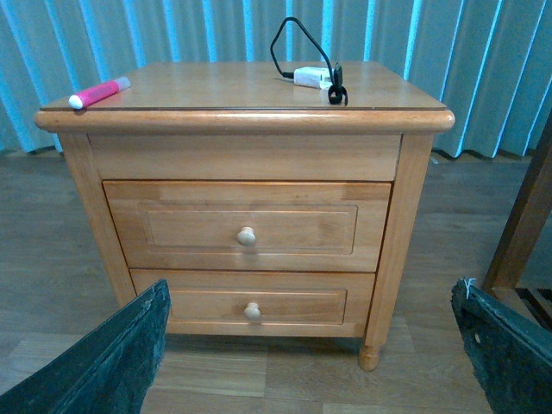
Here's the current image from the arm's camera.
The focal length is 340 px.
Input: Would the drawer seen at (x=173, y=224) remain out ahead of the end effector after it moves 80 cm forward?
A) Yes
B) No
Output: B) No
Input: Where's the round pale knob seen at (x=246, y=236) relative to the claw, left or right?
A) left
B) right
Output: A) left
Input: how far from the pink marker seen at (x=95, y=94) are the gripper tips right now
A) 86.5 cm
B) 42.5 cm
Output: B) 42.5 cm
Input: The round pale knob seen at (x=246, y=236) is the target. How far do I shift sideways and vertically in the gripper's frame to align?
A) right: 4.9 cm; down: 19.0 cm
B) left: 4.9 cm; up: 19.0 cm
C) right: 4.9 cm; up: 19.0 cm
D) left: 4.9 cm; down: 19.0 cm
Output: D) left: 4.9 cm; down: 19.0 cm
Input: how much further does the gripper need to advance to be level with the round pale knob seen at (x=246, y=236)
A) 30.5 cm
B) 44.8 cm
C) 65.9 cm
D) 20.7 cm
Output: A) 30.5 cm
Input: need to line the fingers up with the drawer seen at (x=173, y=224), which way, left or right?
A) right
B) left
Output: B) left
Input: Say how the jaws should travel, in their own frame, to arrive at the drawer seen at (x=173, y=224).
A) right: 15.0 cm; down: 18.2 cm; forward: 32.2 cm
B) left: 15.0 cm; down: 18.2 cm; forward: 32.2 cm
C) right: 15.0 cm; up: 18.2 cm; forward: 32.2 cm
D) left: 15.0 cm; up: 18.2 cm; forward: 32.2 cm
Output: B) left: 15.0 cm; down: 18.2 cm; forward: 32.2 cm
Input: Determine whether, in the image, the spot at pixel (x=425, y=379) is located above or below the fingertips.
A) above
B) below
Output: B) below
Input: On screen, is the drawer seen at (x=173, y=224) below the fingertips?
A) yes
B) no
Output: B) no
